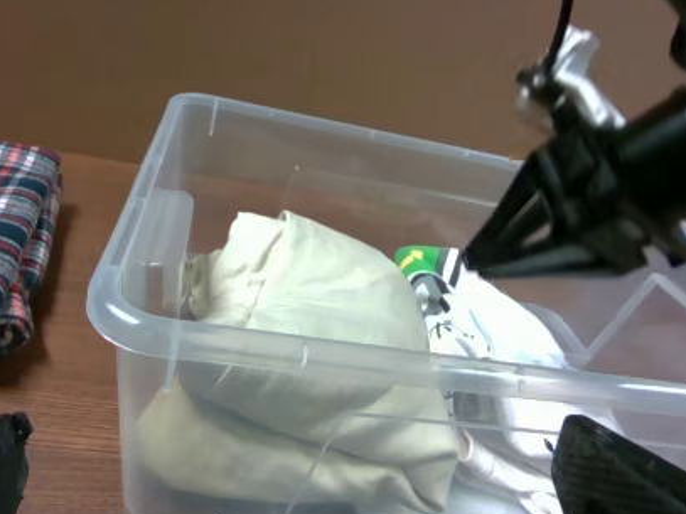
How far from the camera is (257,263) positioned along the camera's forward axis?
0.34 m

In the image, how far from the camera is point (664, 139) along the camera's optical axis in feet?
0.86

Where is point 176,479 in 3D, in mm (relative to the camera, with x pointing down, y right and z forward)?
(93, -70, 223)

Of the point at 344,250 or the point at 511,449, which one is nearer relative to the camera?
the point at 511,449

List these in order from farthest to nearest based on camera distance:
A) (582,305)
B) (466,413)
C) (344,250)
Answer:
(582,305), (344,250), (466,413)

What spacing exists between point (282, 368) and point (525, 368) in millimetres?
90

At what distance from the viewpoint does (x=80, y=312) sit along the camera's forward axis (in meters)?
0.36

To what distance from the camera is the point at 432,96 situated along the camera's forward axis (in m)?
0.61

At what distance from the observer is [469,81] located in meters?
0.60

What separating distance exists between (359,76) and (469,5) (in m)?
0.13

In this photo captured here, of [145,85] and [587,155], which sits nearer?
[587,155]

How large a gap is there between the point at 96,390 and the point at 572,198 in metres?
0.28

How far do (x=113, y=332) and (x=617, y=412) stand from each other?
19.9 centimetres

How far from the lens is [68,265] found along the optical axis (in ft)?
1.31

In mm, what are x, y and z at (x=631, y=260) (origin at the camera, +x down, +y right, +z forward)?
(2, 148, 296)

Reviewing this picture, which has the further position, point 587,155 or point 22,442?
point 587,155

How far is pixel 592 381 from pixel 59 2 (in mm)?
539

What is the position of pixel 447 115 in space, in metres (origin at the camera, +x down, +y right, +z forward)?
(-0.158, 0.115, 0.620)

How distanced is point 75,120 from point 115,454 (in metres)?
0.41

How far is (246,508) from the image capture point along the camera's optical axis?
9.56 inches

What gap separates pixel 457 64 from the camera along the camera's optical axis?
590mm

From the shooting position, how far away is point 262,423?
211mm

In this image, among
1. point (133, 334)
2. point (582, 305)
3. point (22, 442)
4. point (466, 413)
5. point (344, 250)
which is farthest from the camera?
point (582, 305)
